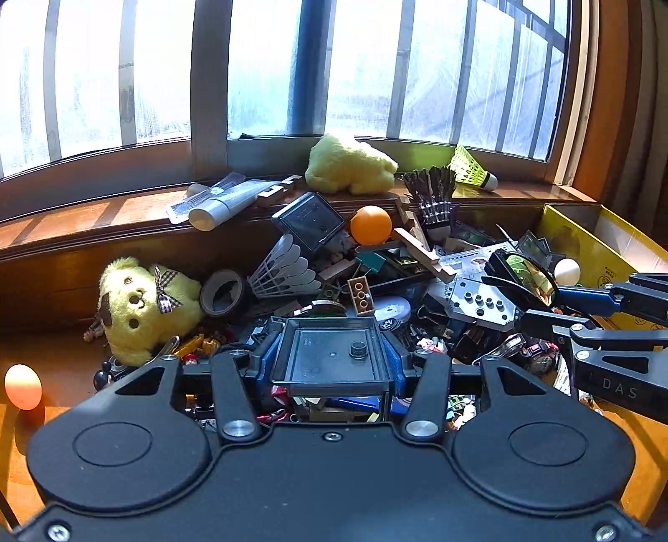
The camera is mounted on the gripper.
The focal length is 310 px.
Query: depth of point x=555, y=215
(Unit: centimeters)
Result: About 41.2cm
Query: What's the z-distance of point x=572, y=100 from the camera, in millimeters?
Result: About 475mm
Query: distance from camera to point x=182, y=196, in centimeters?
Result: About 30.0cm
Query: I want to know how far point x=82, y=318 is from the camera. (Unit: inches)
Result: About 9.8in
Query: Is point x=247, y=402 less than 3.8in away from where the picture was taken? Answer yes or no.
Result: Yes
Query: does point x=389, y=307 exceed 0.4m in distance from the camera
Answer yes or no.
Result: No
